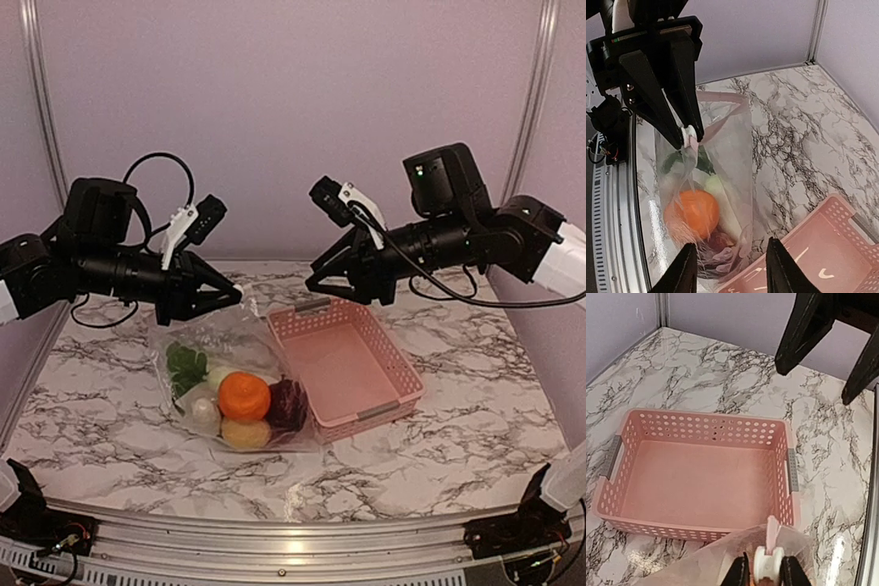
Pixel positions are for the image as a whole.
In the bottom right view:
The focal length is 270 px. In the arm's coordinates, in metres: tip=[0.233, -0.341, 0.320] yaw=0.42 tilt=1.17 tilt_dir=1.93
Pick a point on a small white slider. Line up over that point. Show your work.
Small white slider: pixel (765, 564)
Where the gripper would land: (765, 567)
Offset right in the picture ≈ -0.002 m
Offset up in the picture ≈ -0.001 m
Picture right, in the arm's axes = (cos(yaw), sin(yaw)) = (cos(0.42), sin(0.42)) = (0.913, 0.408)
Picture up, in the arm's axes = (-sin(yaw), cos(yaw)) = (-0.408, 0.913)
Move = offset right × picture right + offset up × picture up = -0.002 × (0.913, 0.408) + (-0.001) × (-0.408, 0.913) = (-0.001, -0.002) m
New position = tip + move = (0.233, -0.341) + (-0.001, -0.002) = (0.232, -0.343) m
Distance to move = √((-0.001)² + (-0.002)²) = 0.002 m
Lined up to begin with (within 0.02 m)? 0.002 < 0.02, so yes
